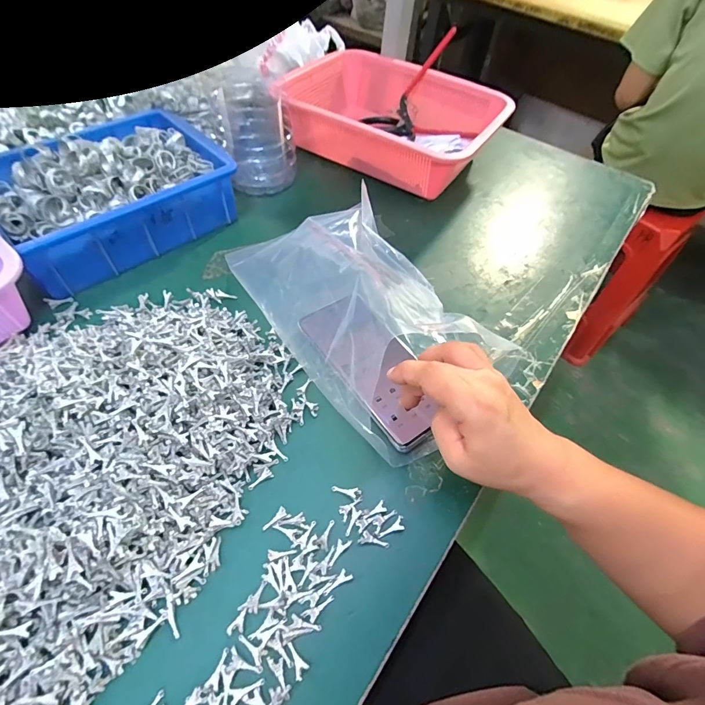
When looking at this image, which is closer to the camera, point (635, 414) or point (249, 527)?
point (249, 527)

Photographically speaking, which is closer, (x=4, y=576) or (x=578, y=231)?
(x=4, y=576)

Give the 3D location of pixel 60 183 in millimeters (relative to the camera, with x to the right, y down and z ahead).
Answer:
(-298, -172, 393)

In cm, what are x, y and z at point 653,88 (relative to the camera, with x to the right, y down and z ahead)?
(64.0, -56.2, 82.1)

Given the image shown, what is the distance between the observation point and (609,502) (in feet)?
0.847

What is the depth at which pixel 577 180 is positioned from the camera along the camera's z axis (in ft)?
1.898

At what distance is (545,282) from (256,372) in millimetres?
344

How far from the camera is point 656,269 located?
1057 mm

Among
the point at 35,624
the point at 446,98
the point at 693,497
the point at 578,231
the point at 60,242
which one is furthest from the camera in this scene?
the point at 693,497

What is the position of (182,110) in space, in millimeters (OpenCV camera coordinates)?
(-219, -313, 499)

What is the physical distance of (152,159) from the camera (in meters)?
0.437

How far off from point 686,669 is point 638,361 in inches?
55.46

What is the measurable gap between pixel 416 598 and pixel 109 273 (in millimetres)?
422

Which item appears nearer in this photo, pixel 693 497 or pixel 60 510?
pixel 60 510

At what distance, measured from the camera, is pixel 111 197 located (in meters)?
0.401

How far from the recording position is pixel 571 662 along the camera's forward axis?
33.30 inches

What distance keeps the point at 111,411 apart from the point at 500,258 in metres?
0.432

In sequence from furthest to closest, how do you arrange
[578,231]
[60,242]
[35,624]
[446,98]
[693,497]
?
[693,497]
[446,98]
[578,231]
[60,242]
[35,624]

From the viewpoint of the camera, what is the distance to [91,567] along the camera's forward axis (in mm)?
242

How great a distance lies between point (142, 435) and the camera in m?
0.272

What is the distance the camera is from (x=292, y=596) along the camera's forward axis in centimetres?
25.5

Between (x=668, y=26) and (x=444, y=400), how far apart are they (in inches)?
39.02

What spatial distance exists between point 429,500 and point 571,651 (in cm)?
88.5
